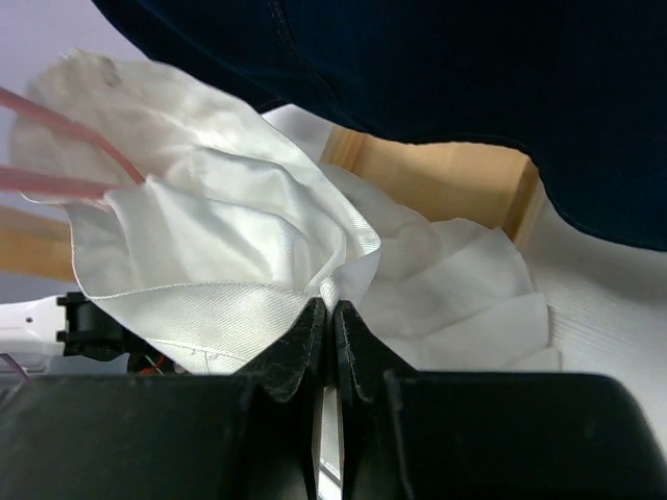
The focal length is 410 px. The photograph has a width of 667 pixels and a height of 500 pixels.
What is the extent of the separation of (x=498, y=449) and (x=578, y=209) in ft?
0.894

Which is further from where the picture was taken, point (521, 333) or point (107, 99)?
point (521, 333)

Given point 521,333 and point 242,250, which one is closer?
point 242,250

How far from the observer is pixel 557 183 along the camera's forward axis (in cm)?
26.2

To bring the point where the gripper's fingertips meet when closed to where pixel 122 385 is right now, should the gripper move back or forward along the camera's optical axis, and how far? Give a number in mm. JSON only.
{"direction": "back", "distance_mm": 116}

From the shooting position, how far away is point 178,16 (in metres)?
0.266

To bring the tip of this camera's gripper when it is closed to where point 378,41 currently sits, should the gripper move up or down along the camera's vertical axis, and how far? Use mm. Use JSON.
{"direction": "up", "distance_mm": 120}

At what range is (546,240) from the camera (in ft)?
1.248

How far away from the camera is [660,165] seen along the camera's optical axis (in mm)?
180

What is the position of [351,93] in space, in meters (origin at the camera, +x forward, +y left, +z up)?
(0.262, -0.013, 0.100)

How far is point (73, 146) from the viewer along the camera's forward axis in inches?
9.66

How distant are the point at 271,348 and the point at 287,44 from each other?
20.9 centimetres

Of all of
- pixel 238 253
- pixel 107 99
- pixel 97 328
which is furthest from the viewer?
pixel 97 328

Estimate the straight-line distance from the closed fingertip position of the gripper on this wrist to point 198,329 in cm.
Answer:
6.5

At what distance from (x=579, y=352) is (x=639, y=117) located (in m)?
0.248

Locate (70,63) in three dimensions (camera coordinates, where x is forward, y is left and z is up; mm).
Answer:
(256, 165, 117)

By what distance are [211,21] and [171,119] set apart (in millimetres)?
67

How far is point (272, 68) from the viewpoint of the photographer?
27.8 centimetres

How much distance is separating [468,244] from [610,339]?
14.2 cm

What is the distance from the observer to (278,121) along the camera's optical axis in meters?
0.607

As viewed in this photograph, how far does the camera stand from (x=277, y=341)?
0.100m

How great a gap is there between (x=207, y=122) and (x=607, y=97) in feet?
0.723

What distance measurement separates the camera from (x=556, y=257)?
1.223 ft

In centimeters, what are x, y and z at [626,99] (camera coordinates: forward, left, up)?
(16.0, -11.6, 5.9)

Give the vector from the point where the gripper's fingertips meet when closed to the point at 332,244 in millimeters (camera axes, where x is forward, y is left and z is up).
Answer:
(55, -4, 21)

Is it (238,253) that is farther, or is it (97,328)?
(97,328)

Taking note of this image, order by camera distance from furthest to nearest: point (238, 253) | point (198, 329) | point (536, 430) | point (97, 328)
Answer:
1. point (97, 328)
2. point (238, 253)
3. point (198, 329)
4. point (536, 430)
